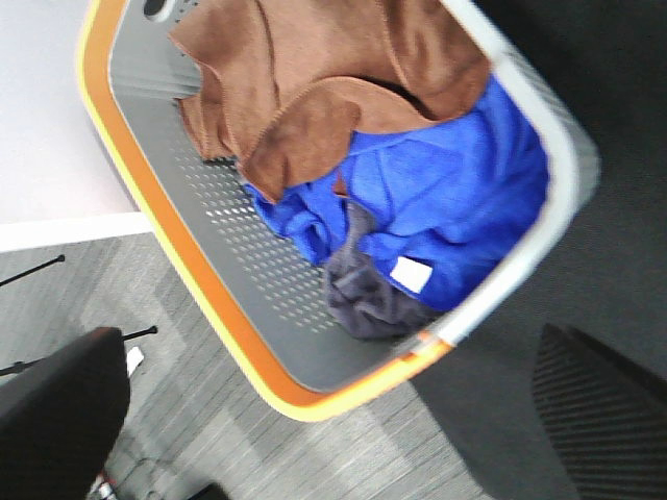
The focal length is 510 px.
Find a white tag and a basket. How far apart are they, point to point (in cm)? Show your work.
White tag: pixel (412, 273), depth ~ 40.6 cm
Basket: pixel (251, 302), depth ~ 39.6 cm
Difference across the image ~ 12.7 cm
Depth difference = 40.6 - 39.6 = 1.0 cm
Distance = sqrt(difference across the image**2 + depth difference**2) = sqrt(12.7**2 + 1.0**2) = 12.7 cm
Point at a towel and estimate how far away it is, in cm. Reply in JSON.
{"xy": [314, 84], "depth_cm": 39.1}
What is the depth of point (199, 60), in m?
0.47
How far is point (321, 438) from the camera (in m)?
1.61
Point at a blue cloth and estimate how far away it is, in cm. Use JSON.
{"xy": [459, 199], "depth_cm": 37.5}
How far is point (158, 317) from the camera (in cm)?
203.9
